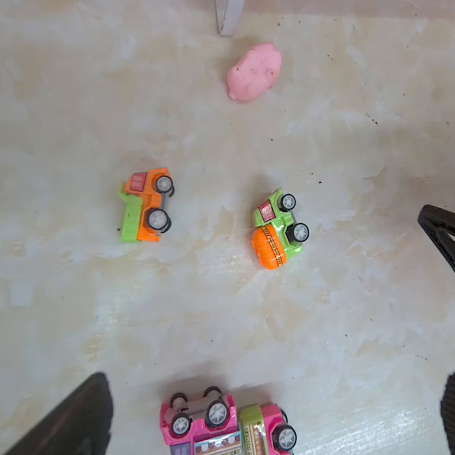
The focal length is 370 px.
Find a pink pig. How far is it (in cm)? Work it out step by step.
Location: (252, 75)
Endpoints: (230, 98), (278, 50)
Apparent size = sqrt((278 - 230)**2 + (98 - 50)**2) = 68 px
Physical size ~ 5.1 cm
Depth = focal length * physical size / apparent size = 370 * 5.1 / 68 = 27.7 cm
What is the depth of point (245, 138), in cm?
29.7
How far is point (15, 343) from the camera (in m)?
0.230
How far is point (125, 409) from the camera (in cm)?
23.9
